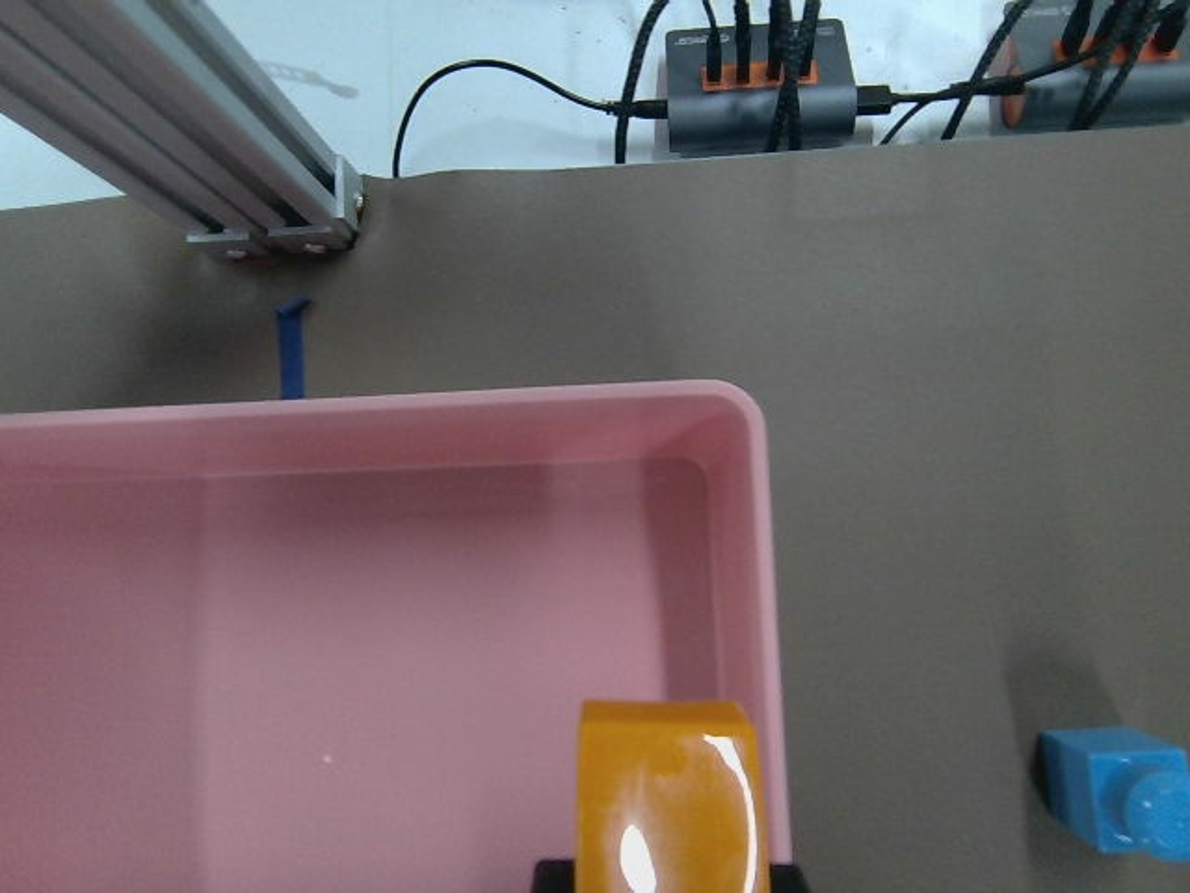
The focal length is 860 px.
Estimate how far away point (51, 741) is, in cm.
34.4
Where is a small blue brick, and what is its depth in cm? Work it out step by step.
Location: (1118, 782)
Edge pixels: (1115, 728), (1115, 853)
Apparent size = 853 - 728 = 125 px
True size ≈ 4.4 cm
Distance = focal length × true size / apparent size = 860 × 4.4 / 125 = 30.3 cm
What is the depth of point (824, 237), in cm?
34.6
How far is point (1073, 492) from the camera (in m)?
0.327
